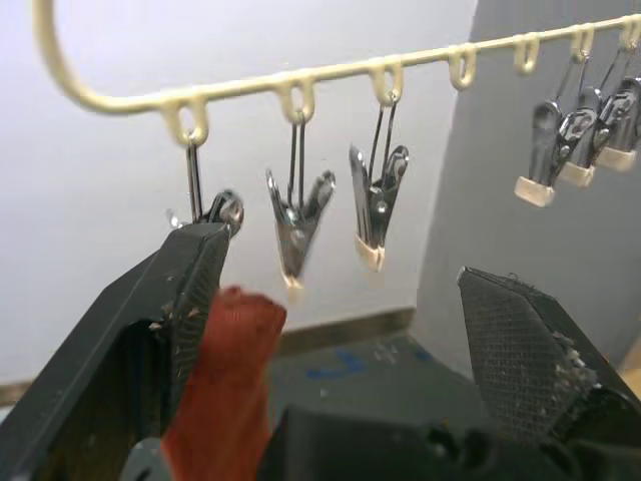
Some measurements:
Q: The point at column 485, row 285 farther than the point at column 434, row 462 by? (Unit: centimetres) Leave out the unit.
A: 4.4
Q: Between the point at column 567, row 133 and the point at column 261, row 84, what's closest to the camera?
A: point at column 261, row 84
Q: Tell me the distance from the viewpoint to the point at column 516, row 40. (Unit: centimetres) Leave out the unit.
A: 19.5
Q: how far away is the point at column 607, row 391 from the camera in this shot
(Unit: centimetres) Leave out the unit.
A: 6.2
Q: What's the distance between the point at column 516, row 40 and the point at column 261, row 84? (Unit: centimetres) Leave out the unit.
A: 13.8
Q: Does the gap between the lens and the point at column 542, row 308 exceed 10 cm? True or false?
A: False.
